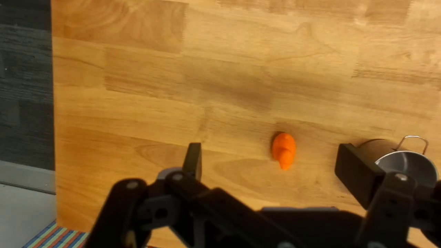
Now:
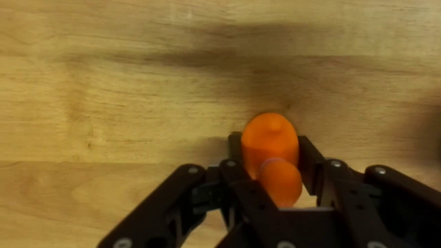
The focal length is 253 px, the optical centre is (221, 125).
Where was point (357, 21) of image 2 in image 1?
[317, 111]
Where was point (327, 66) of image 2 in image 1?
[305, 125]
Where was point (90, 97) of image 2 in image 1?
[209, 122]
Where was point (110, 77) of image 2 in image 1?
[220, 116]
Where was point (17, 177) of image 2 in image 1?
[166, 150]
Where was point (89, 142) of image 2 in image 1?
[203, 140]
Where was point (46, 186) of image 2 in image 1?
[178, 156]
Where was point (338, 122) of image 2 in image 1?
[307, 147]
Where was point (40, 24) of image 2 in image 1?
[199, 93]
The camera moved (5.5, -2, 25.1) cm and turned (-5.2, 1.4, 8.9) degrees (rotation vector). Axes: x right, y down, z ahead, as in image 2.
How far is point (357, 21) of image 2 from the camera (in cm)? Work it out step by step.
Same point in image 1: (317, 111)
Lens distortion: small
Corrected for the turn = (317, 111) rotated by (5.2, -1.4, -8.9) degrees = (306, 74)
Parallax in y = 74 - 21 = 53 px
Pixels from centre = 74 - 125 = -51 px
Depth = (focal length × move down - pixels from centre × move ahead) / parallax = (253 × (-2) - (-51) × 25.1) / 53 = (-506 - (-1280.1)) / 53 = 774.1 / 53 = 14.6 cm
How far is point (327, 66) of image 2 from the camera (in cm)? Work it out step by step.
Same point in image 1: (305, 125)
Lens distortion: small
Corrected for the turn = (305, 125) rotated by (5.2, -1.4, -8.9) degrees = (296, 90)
Parallax in x = 296 - 327 = -31 px
Pixels from centre = 296 - 221 = 75 px
Depth = (focal length × move right - pixels from centre × move ahead) / parallax = (253 × 5.5 - 75 × 25.1) / (-31) = (1391.5 - 1882.5) / (-31) = -491 / (-31) = 15.8 cm
